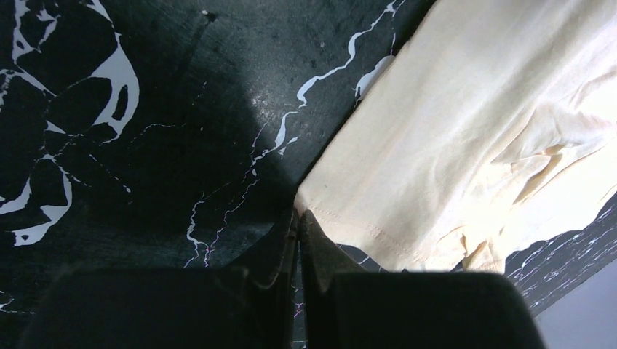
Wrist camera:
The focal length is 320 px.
From where the picture was taken, the surface at (478, 217) is about 22.4 centimetres away.
Measured from the camera, the farther of the surface at (241, 222) and the surface at (263, 22) is the surface at (241, 222).
A string stretched from the surface at (390, 255) to the surface at (557, 308) would measure 71.8 centimetres.
The difference in camera distance, the surface at (557, 308) minus the surface at (382, 83), is 54.1 centimetres.
The surface at (390, 255) is at a depth of 19.7 centimetres.
The range from the camera to the surface at (204, 252) is 14.4 centimetres.
The distance of the surface at (241, 222) from the surface at (382, 83) is about 8.4 centimetres.
